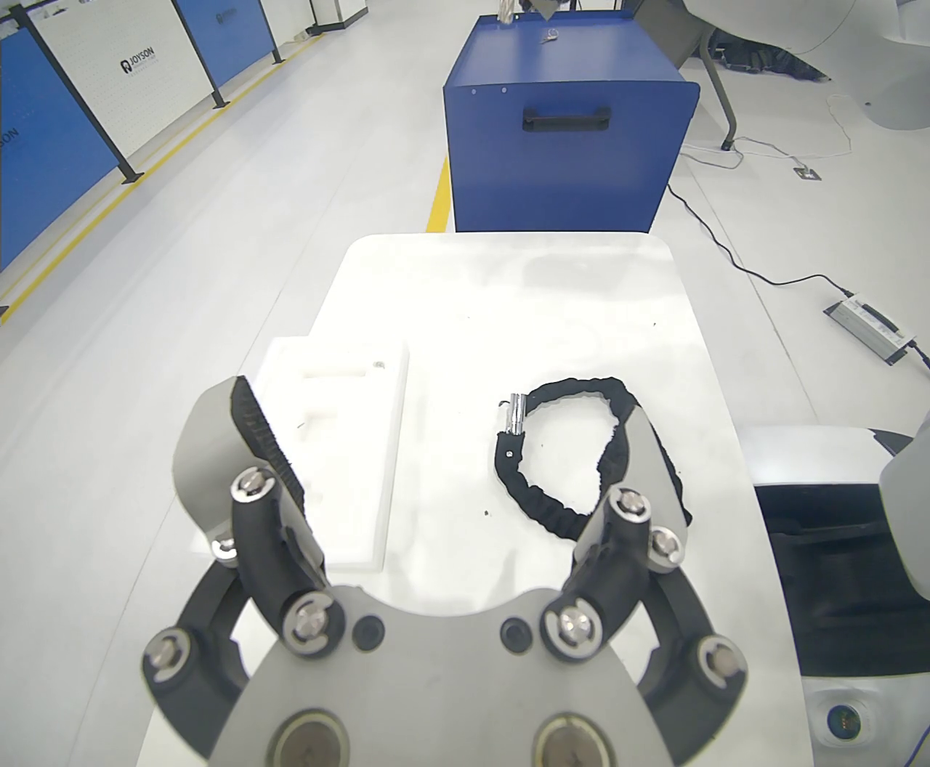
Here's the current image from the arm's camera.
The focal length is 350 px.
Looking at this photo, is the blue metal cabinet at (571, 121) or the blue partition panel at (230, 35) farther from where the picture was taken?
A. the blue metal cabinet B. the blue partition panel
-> B
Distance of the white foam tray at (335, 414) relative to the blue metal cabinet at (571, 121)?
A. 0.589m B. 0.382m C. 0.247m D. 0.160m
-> A
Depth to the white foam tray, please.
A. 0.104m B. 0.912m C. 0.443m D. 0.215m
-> C
